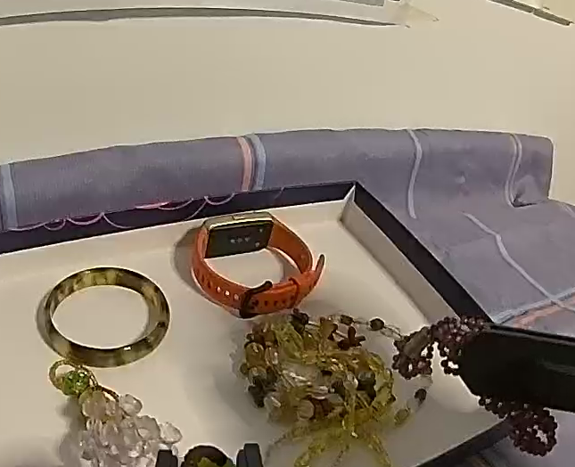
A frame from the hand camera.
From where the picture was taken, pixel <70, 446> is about 7.7 inches away.
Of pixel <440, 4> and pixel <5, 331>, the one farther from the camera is pixel <440, 4>.
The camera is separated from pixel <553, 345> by 5.4 inches.
